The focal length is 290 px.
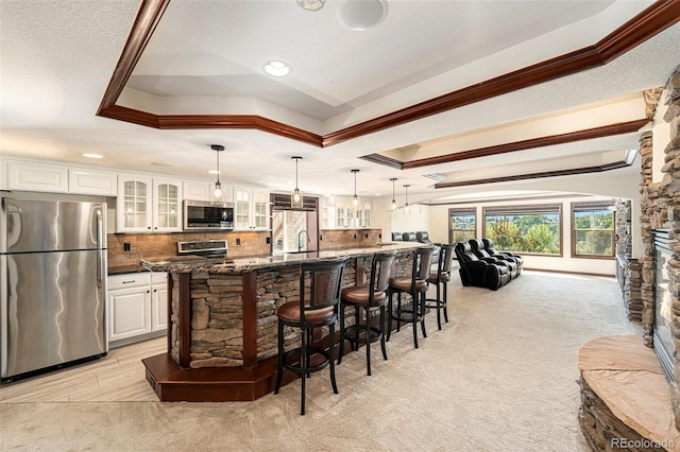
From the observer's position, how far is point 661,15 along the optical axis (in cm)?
125

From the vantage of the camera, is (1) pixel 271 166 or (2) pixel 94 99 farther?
(1) pixel 271 166

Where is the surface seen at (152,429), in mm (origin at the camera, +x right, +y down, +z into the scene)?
(-1346, 1460, 2098)

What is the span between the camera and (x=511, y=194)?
28.6 feet

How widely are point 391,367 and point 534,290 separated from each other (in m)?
5.17

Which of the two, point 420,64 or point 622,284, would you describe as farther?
point 622,284

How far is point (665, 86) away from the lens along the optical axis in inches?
72.1

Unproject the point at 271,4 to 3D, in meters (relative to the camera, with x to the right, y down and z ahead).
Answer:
(-0.32, -1.05, 1.38)

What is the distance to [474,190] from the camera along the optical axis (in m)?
6.15

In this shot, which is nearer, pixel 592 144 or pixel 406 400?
pixel 406 400

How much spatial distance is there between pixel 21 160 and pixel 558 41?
197 inches

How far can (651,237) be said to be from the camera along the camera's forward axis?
2.39 meters

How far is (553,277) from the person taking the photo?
7.95 meters

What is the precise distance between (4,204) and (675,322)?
5238 mm

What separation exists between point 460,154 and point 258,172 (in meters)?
2.80

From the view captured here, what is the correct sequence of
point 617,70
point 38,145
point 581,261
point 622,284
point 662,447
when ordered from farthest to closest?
1. point 581,261
2. point 622,284
3. point 38,145
4. point 617,70
5. point 662,447

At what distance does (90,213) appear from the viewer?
3.28 metres

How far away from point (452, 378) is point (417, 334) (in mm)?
877

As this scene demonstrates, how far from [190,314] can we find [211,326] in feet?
0.70

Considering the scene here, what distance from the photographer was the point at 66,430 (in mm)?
2123

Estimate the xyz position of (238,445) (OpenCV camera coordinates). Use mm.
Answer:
(-666, 1441, 1920)

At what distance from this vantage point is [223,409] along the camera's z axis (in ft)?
7.58

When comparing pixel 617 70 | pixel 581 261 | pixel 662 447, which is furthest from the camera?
pixel 581 261
